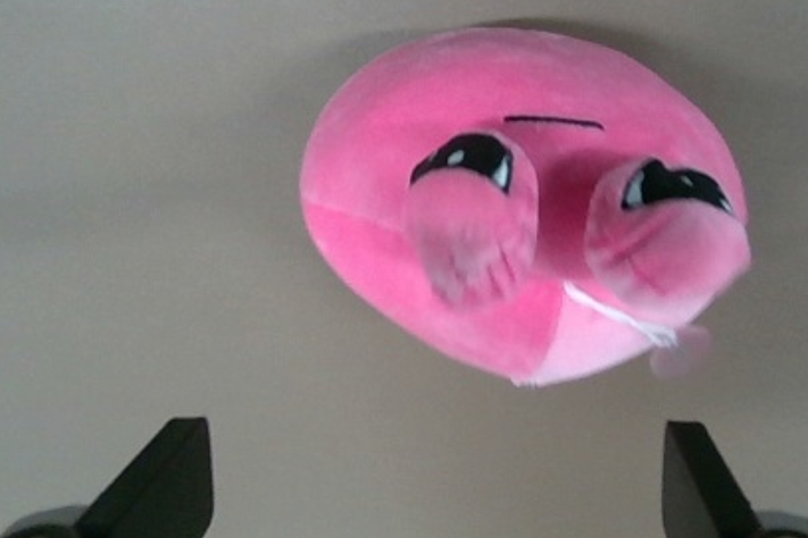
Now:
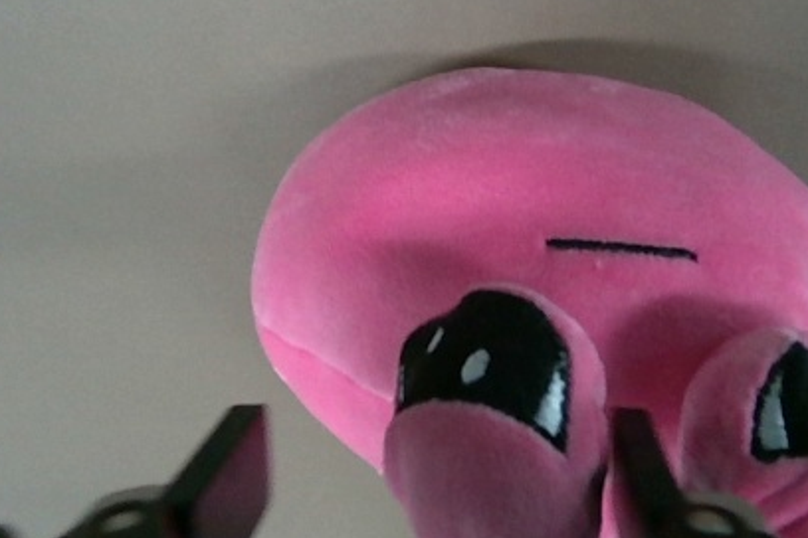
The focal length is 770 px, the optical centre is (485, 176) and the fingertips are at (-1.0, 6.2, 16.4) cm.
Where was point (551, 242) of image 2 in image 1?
[508, 117]
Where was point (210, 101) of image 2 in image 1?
[261, 68]
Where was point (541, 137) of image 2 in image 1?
[502, 57]
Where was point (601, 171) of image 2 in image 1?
[541, 76]
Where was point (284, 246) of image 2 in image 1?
[326, 143]
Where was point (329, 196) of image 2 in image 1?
[360, 105]
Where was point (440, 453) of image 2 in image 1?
[435, 193]
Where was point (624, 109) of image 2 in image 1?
[561, 46]
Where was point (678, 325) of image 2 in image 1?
[588, 166]
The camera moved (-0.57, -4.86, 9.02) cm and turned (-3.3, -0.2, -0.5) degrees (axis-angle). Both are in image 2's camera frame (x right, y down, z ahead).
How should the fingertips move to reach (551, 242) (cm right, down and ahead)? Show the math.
Same point in image 1: (508, 117)
Lens distortion: small
With the camera's turn undone = (508, 117) rotated by (3.3, 0.2, 0.5) degrees = (512, 72)
Disparity in y = 72 − 242 = -170 px
Pixels from centre = 72 − 176 = -104 px
Depth = (focal length × move down − pixels from centre × move ahead) ÷ disparity = (770 × (-4.86) − (-104) × 9.02) ÷ (-170) = (-3742.2 − (-938.08)) ÷ (-170) = -2804.12 ÷ (-170) = 16.5 cm
Right of the camera = (x − centre x) × depth ÷ focal length = (551 − 485) × 16.5 ÷ 770 = 1.4 cm
Down from the camera = (y − centre y) × depth ÷ focal length = (242 − 176) × 16.5 ÷ 770 = 1.4 cm
Offset = (right, down, depth) − fingertips = (1.4, 1.4, 16.5) − (-1.0, 6.2, 16.4) = (2.4, -4.8, 0.1) cm
Between the fingers? no
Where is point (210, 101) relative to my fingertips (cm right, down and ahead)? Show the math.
Same point in image 1: (261, 68)
Lens distortion: small
With the camera's turn undone = (261, 68) rotated by (3.3, 0.2, 0.5) degrees = (263, 21)
Disparity in y = 21 − 101 = -80 px
Pixels from centre = 21 − 176 = -155 px
Depth = (focal length × move down − pixels from centre × move ahead) ÷ disparity = (770 × (-4.86) − (-155) × 9.02) ÷ (-80) = (-3742.2 − (-1398.1)) ÷ (-80) = -2344.1 ÷ (-80) = 29.3 cm
Right of the camera = (x − centre x) × depth ÷ focal length = (210 − 485) × 29.3 ÷ 770 = -10.5 cm
Down from the camera = (y − centre y) × depth ÷ focal length = (101 − 176) × 29.3 ÷ 770 = -2.9 cm
Offset = (right, down, depth) − fingertips = (-10.5, -2.9, 29.3) − (-1.0, 6.2, 16.4) = (-9.5, -9.1, 12.9) cm
Between the fingers? no
